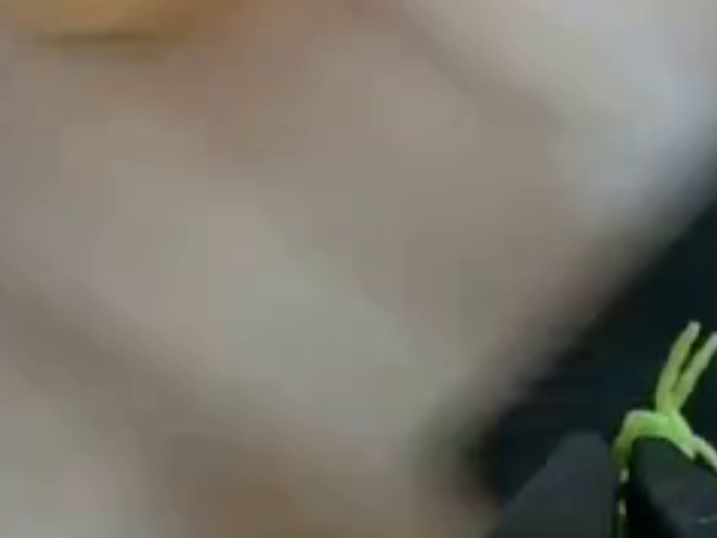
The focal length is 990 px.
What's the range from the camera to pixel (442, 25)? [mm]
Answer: 228 millimetres
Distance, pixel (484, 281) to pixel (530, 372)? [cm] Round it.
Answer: 2 centimetres
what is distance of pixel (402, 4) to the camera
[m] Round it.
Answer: 0.23 metres
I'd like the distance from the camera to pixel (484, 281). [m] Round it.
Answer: 0.22 metres
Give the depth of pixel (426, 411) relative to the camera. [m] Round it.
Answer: 0.21 metres
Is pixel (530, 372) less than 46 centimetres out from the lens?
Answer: Yes
